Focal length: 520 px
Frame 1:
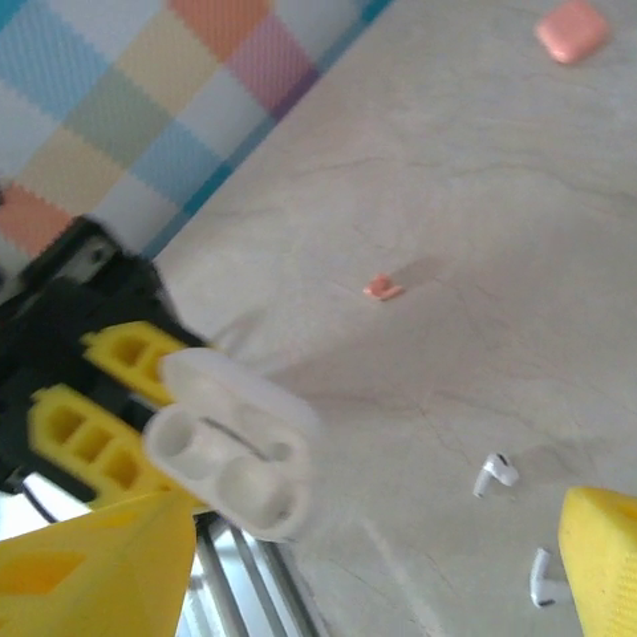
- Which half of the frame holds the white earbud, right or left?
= right
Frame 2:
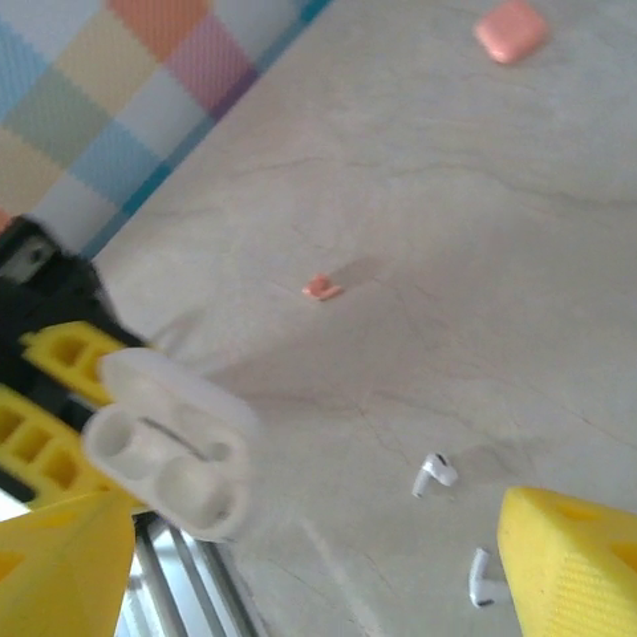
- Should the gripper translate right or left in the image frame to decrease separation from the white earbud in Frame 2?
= right
